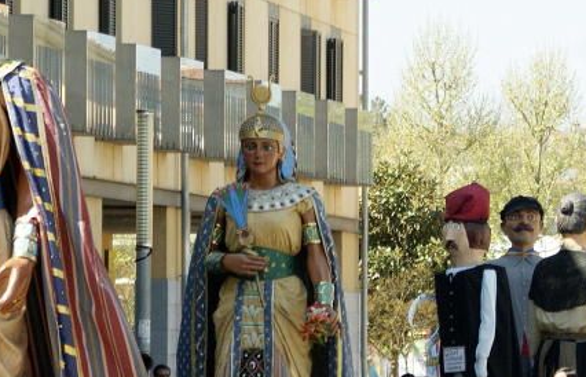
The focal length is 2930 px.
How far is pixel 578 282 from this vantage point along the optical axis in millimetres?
21458

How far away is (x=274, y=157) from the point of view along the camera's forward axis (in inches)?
707

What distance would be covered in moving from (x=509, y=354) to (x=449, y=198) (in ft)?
5.20

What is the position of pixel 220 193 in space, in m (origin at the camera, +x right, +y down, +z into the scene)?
(-0.45, 0.03, 18.17)

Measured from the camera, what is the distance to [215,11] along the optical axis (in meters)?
39.1

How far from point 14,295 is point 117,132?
20.6m

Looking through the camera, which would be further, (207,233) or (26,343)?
(207,233)

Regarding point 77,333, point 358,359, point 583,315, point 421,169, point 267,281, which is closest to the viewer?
point 77,333

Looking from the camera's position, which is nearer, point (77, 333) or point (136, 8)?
point (77, 333)

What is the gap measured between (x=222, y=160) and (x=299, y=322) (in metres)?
19.7

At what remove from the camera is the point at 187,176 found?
36.8 metres

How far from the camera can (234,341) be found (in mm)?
18093

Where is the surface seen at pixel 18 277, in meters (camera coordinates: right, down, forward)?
(-1.13, 0.37, 12.12)

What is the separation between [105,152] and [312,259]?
53.9 ft

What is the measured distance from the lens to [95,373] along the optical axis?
12445mm

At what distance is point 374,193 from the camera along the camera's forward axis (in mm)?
66798

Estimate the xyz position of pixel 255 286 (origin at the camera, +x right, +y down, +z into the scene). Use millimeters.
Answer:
(-232, 604, 18015)

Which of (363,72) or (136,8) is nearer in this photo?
(136,8)

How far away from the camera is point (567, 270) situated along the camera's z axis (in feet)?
70.6

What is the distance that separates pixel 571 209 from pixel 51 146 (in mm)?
10190

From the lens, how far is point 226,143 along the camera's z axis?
37388mm

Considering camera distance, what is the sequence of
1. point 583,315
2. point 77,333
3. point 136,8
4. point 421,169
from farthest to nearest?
1. point 421,169
2. point 136,8
3. point 583,315
4. point 77,333

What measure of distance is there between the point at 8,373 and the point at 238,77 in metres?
26.5
